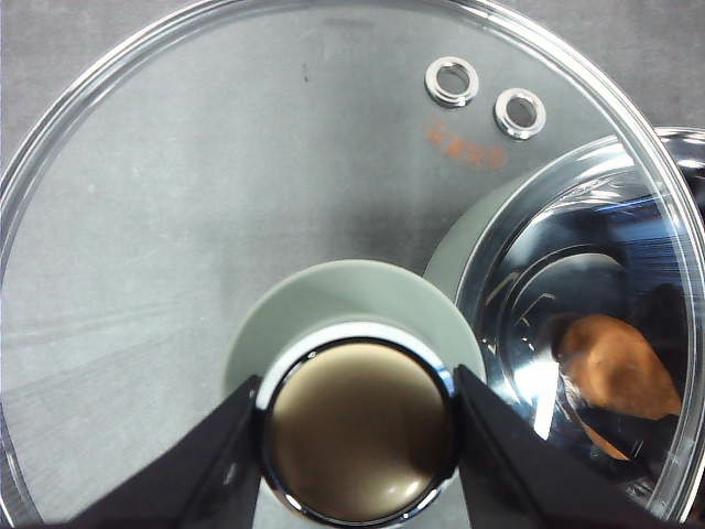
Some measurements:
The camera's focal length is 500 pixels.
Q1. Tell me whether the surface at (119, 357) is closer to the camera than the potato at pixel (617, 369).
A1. no

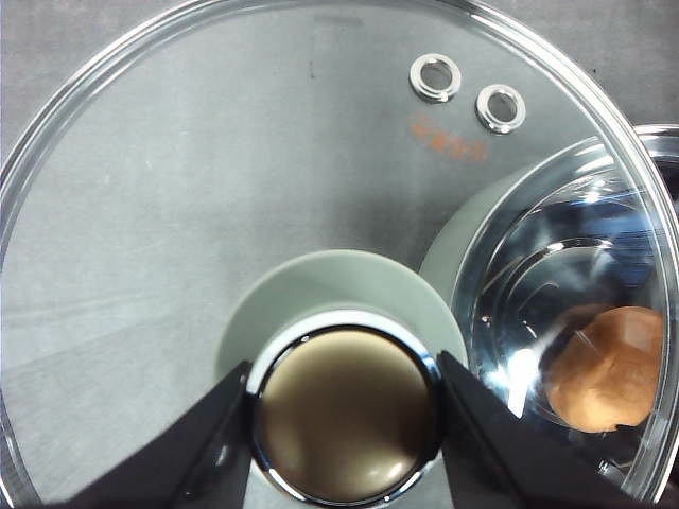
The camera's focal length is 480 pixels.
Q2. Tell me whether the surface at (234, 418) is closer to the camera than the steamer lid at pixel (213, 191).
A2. yes

